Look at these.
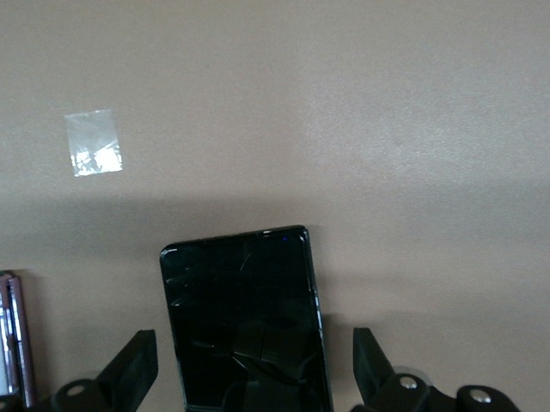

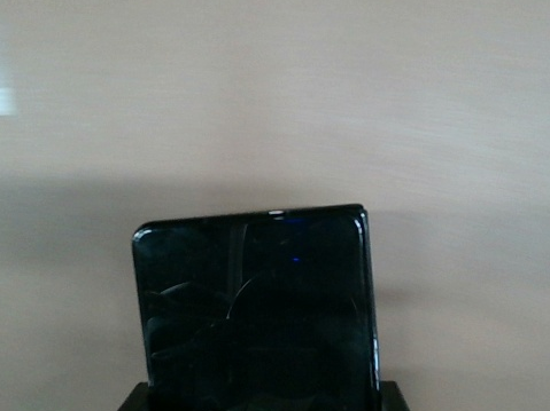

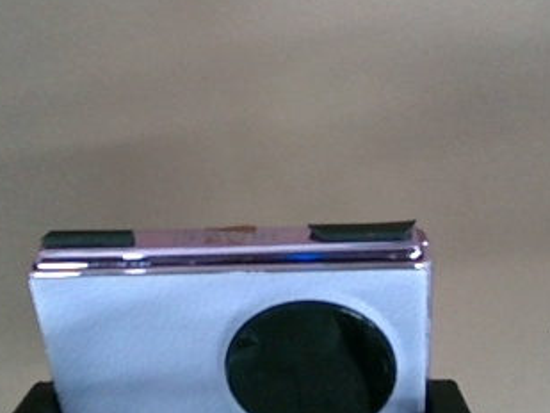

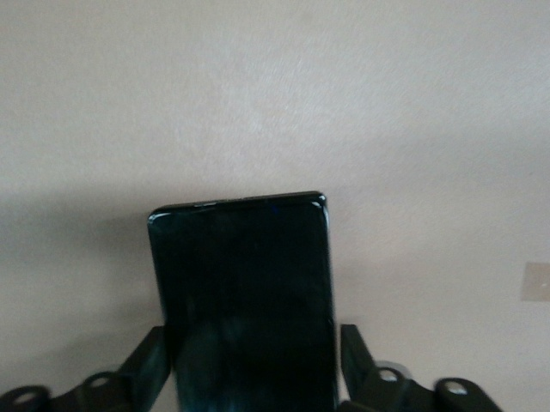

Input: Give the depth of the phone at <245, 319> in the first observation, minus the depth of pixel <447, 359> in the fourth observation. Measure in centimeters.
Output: -3.6cm
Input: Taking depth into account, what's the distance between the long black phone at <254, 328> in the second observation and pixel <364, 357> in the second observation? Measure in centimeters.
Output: around 3.3cm
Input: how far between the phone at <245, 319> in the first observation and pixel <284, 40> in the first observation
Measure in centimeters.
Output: around 12.9cm
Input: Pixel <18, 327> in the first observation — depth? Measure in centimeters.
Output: around 15.9cm
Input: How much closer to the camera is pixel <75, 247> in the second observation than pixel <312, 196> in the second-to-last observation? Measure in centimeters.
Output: 9.7cm
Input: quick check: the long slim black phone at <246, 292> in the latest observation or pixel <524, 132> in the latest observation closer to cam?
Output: the long slim black phone at <246, 292> in the latest observation
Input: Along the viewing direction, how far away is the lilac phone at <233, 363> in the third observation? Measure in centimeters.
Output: around 13.1cm
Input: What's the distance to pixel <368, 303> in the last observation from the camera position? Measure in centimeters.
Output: around 17.0cm
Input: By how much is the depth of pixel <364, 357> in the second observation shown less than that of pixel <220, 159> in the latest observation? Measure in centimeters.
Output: 2.4cm
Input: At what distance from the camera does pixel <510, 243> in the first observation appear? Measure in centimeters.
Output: around 16.0cm
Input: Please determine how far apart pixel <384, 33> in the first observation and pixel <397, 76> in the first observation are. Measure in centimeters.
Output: around 2.0cm
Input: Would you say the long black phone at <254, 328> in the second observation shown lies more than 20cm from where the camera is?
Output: no
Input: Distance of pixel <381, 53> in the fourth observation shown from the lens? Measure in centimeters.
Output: around 15.5cm
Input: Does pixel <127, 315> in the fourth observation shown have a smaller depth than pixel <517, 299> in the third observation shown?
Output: yes
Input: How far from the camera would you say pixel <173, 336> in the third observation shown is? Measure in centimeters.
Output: around 13.0cm
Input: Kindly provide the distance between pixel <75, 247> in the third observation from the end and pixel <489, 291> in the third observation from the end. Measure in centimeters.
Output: around 15.1cm
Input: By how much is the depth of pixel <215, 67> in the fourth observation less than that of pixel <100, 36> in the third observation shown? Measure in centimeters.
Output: 8.6cm
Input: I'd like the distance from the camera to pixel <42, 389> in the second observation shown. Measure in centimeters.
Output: around 16.5cm
